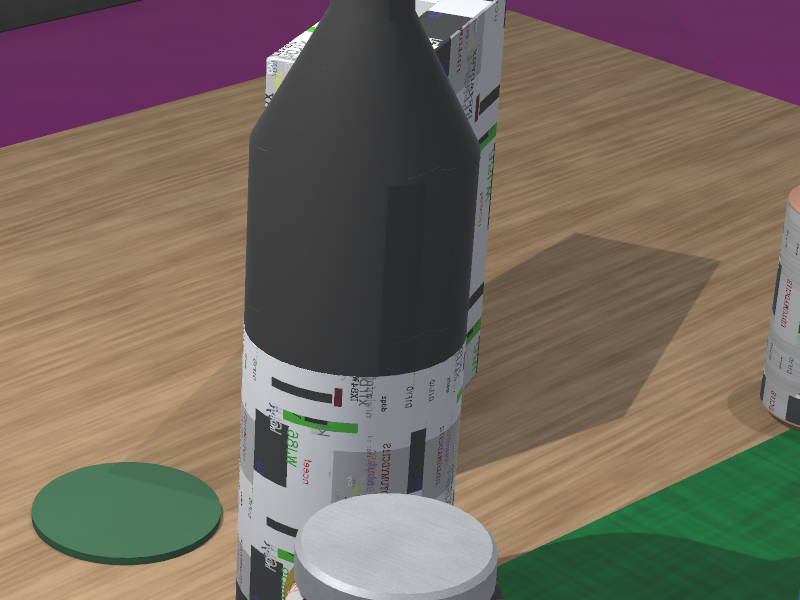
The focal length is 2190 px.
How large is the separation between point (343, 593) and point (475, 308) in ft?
1.510

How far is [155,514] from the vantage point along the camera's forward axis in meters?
1.021

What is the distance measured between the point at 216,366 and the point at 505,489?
19.0 centimetres

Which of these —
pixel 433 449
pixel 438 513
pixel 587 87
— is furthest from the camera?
pixel 587 87

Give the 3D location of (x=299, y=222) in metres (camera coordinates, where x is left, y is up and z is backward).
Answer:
(0.037, 0.029, -0.806)

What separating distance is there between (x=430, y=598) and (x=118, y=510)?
34.9 cm

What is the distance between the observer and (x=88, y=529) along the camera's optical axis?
1006 mm

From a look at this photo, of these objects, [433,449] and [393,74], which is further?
[433,449]

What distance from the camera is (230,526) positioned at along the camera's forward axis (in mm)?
1023

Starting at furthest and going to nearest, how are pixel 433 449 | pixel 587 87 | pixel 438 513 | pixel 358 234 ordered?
1. pixel 587 87
2. pixel 433 449
3. pixel 358 234
4. pixel 438 513

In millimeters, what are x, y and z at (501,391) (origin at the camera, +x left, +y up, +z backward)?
(-54, -49, -1164)

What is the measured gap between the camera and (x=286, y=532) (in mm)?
862

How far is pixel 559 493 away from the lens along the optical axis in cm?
106.9

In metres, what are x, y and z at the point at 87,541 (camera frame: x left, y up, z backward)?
(0.142, -0.110, -0.996)

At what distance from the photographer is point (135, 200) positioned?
137.4 centimetres

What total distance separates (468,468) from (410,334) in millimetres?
274

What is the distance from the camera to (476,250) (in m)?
1.133

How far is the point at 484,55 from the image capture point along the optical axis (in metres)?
1.077

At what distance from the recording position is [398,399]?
83.4 cm

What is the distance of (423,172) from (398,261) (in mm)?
35

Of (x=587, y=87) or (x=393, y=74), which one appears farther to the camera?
(x=587, y=87)

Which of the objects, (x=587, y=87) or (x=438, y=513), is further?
(x=587, y=87)

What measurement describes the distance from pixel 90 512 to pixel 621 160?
23.01 inches
